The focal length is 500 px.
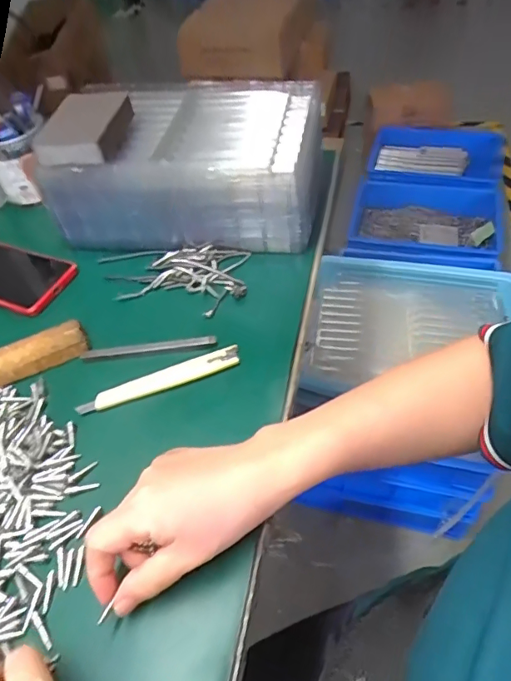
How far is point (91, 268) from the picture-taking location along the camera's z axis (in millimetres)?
537

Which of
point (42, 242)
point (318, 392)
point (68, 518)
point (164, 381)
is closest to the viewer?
point (68, 518)

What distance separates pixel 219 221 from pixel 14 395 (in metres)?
0.25

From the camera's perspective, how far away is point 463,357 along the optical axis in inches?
13.63

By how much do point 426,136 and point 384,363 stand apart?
44.42 inches

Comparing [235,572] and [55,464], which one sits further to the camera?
[55,464]

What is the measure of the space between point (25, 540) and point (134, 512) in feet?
0.38

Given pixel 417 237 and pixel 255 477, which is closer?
pixel 255 477

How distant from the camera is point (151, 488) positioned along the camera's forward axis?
292mm

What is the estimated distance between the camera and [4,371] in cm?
43.1

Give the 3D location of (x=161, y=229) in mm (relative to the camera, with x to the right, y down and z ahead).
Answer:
(-99, -117, 518)

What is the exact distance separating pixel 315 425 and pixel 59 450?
0.20 metres

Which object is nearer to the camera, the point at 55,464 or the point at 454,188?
the point at 55,464

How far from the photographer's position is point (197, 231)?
1.684ft

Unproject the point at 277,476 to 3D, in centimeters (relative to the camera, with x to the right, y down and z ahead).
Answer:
(1.4, 8.4, 30.7)

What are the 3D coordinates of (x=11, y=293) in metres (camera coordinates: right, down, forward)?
(-0.363, -0.070, 0.734)

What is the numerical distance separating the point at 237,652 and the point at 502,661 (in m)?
0.16

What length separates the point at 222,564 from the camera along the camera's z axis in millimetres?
315

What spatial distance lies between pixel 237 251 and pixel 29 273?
0.37 m

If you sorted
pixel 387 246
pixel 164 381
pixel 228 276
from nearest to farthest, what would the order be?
pixel 164 381, pixel 228 276, pixel 387 246

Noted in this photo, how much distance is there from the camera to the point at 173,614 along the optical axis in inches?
11.97

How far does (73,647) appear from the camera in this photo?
0.30 metres

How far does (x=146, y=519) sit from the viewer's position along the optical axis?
0.28 meters
